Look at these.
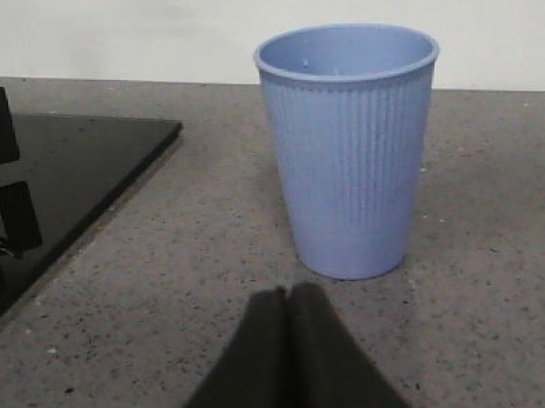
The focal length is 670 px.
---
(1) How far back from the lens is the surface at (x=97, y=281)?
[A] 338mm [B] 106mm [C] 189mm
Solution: [A] 338mm
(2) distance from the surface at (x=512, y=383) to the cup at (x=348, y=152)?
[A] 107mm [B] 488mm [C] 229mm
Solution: [A] 107mm
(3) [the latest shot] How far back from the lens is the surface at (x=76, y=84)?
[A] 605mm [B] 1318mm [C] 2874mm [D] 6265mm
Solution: [A] 605mm
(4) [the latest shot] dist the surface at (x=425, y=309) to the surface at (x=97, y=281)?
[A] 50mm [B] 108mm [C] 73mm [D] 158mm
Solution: [D] 158mm
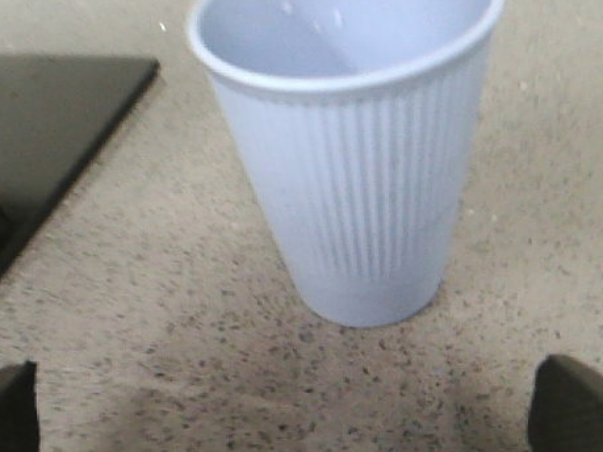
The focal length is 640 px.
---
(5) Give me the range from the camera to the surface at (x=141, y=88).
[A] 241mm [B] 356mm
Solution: [B] 356mm
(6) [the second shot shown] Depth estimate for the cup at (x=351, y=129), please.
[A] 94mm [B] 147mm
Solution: [B] 147mm
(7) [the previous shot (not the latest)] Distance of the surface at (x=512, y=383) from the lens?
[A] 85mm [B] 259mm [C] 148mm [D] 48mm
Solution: [B] 259mm
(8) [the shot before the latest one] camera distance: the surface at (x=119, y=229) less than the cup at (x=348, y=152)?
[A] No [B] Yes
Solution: [A] No
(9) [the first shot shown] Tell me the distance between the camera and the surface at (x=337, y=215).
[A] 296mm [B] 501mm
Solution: [A] 296mm
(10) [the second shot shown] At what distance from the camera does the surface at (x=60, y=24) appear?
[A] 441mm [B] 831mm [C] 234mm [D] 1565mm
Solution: [A] 441mm
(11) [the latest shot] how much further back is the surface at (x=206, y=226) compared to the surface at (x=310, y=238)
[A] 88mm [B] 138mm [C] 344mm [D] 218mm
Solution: [A] 88mm
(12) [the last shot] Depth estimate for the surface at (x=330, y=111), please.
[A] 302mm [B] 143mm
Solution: [B] 143mm
